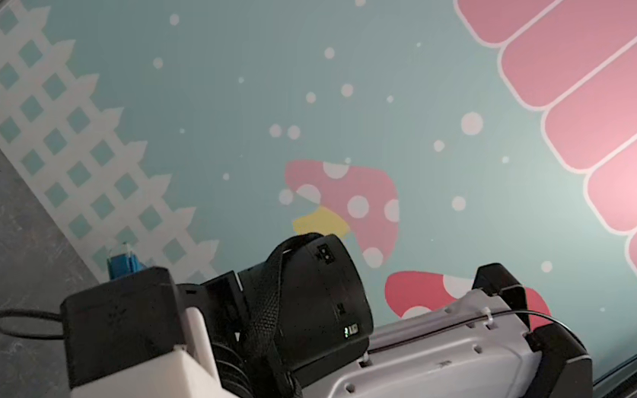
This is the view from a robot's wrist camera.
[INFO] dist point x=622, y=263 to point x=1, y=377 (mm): 796
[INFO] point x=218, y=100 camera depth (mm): 761
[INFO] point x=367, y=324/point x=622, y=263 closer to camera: point x=367, y=324
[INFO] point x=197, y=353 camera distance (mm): 153
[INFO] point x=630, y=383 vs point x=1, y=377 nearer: point x=1, y=377
